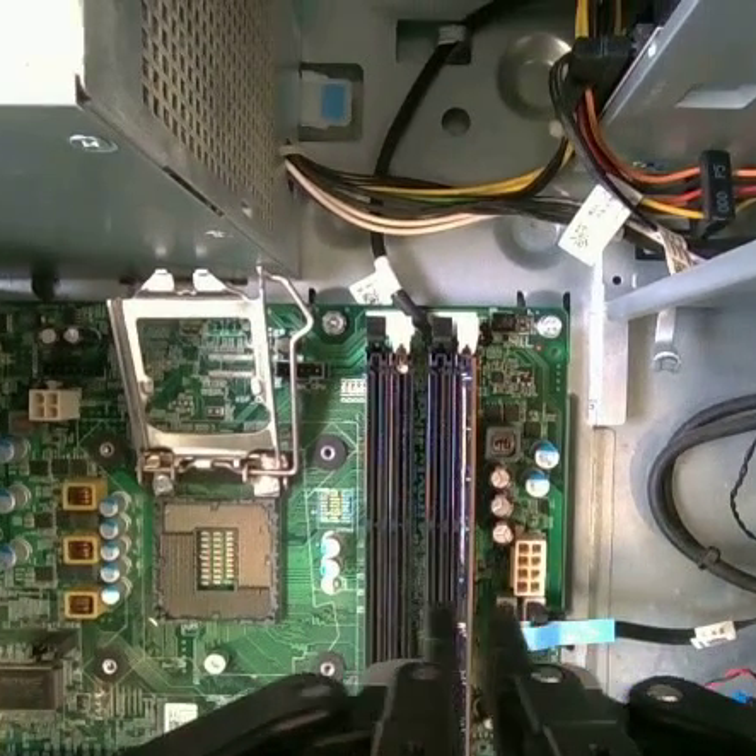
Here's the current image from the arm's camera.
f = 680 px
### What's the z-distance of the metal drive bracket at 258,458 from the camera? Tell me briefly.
8.8 inches or so.

